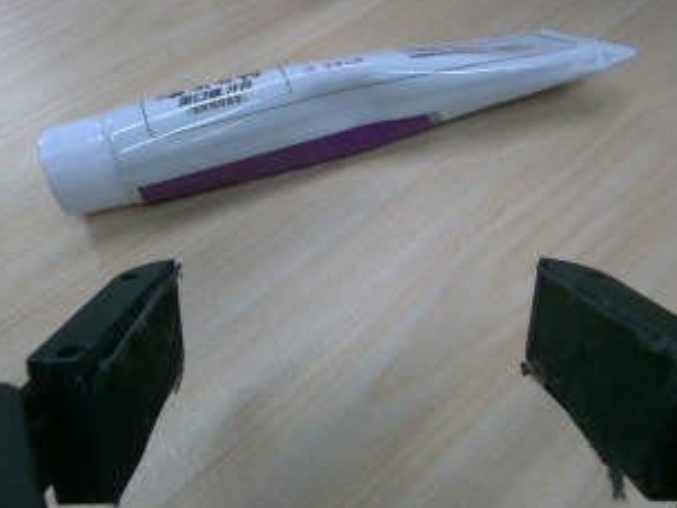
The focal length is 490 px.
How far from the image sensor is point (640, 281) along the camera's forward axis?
0.491 feet

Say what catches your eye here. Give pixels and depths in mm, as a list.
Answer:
- white toothpaste tube (292,108): 149 mm

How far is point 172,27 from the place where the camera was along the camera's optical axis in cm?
20.8

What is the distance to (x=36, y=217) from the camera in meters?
0.154

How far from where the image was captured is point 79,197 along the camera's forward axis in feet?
0.457

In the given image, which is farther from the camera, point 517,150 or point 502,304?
point 517,150

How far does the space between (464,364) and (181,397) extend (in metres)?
0.077

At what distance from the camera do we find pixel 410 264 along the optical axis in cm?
15.0

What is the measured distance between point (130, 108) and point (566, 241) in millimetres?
141

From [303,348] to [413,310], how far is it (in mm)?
34

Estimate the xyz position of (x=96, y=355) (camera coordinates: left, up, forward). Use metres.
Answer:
(0.033, -0.014, 0.065)

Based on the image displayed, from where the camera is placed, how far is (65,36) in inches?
7.99

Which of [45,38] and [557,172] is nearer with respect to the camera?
[557,172]

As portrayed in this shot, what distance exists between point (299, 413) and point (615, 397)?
0.075m

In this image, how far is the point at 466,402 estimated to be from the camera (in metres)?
0.129

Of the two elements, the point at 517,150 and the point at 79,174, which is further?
the point at 517,150

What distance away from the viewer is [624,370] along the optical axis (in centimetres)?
7.3

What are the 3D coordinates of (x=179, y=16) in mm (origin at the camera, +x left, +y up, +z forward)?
(71, 106, 212)
